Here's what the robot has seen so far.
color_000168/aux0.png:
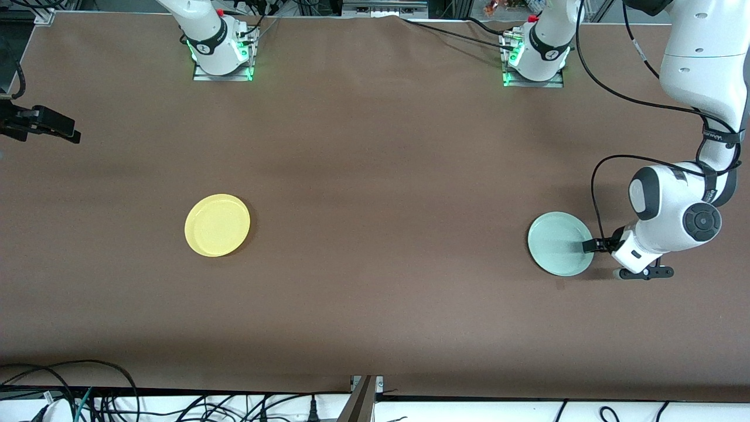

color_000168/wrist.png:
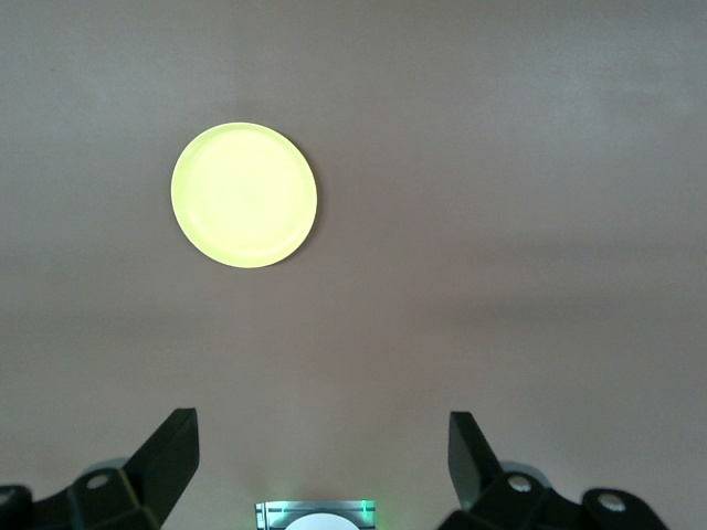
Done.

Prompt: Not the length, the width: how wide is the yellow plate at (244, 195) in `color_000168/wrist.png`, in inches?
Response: 7.3 in

